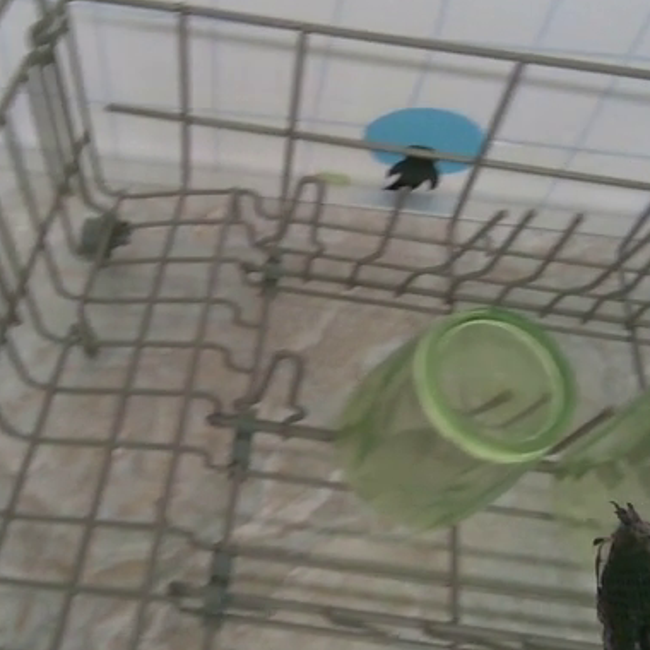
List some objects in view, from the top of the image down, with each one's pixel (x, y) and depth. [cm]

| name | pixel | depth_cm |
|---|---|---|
| blue disc | [437, 129] | 48.7 |
| green glass cup | [443, 426] | 24.6 |

